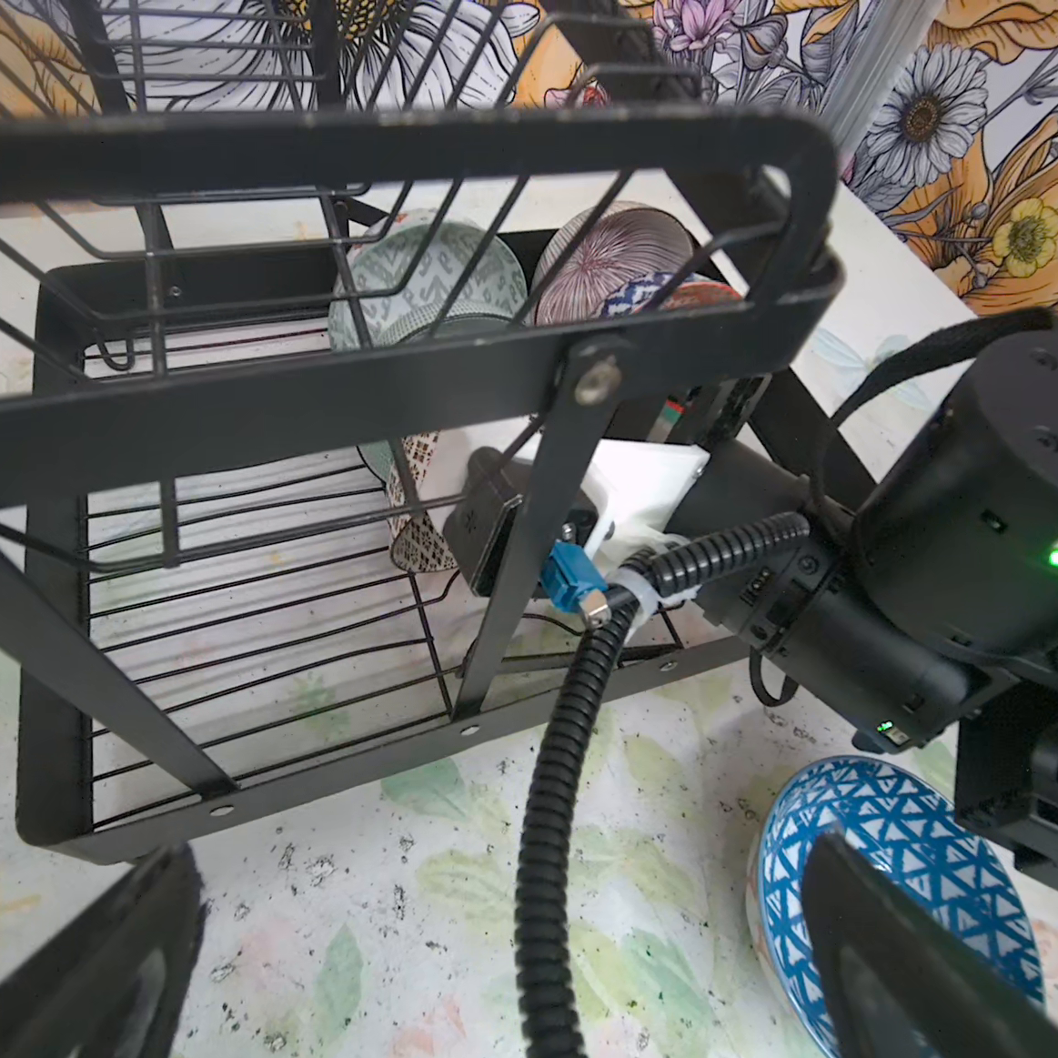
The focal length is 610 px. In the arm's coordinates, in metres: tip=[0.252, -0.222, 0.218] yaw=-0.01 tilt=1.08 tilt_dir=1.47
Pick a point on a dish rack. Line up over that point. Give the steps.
Dish rack: pixel (353, 684)
Spot straight below the gripper: (420, 944)
Offset right in the image ≈ -0.041 m
Offset up in the image ≈ 0.105 m
Image right, in the arm's axes = (cos(yaw), sin(yaw)) = (cos(-0.01), sin(-0.01)) = (1.000, -0.010)
Image up, in the arm's axes = (-sin(yaw), cos(yaw)) = (0.010, 1.000)
Move = offset right · image right + offset up · image up = -0.041 · (1.000, -0.010) + 0.105 · (0.010, 1.000) = (-0.040, 0.105) m
New position = tip + move = (0.252, -0.222) + (-0.040, 0.105) = (0.212, -0.117) m
Distance to move = √((-0.040)² + 0.105²) = 0.112 m
Already lined up (within 0.02 m)? 0.112 ≥ 0.02, so no
